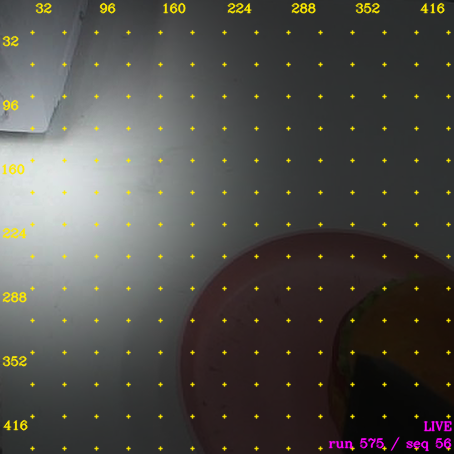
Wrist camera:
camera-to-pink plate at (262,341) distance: 41 cm
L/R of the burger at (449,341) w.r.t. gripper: right
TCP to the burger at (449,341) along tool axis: 16 cm
